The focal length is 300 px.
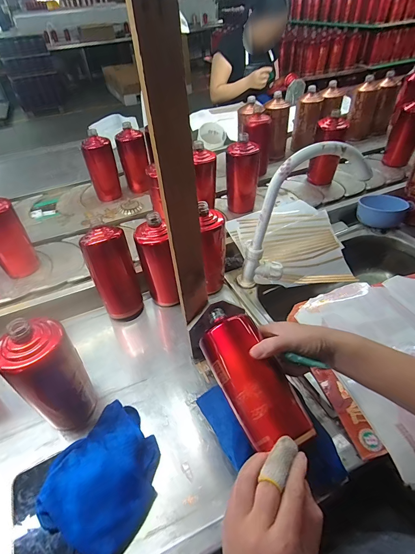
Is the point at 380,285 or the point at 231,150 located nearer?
the point at 380,285

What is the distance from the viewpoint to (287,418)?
0.366 m

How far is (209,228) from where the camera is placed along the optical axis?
564mm

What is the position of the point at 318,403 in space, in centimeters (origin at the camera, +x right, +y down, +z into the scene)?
(16.4, 18.7, 46.3)

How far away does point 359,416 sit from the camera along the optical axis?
1.425ft

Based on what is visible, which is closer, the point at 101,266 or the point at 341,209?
the point at 101,266

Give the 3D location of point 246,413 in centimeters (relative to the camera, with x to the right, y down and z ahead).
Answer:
(4.6, 16.3, 37.0)

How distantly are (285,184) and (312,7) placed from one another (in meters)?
1.499

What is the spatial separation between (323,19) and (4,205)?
198.4 cm

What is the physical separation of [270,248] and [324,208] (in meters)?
0.206

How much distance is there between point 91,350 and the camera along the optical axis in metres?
0.553

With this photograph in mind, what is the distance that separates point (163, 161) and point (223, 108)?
1259 mm

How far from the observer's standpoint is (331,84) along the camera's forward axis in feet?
3.130

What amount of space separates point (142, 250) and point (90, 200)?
0.475m

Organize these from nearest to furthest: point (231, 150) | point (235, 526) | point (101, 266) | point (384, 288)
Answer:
point (235, 526) < point (101, 266) < point (384, 288) < point (231, 150)

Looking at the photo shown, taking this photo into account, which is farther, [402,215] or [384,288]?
[402,215]

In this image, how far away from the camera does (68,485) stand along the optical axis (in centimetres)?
36.6

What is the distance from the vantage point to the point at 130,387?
0.502 meters

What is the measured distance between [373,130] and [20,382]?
1.282 m

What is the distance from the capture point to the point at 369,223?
0.793 m

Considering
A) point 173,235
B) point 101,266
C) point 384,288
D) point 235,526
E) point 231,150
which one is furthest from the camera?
point 231,150

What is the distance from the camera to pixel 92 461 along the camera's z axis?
0.386 meters

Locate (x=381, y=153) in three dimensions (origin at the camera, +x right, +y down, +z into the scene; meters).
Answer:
(0.564, -0.403, 0.986)
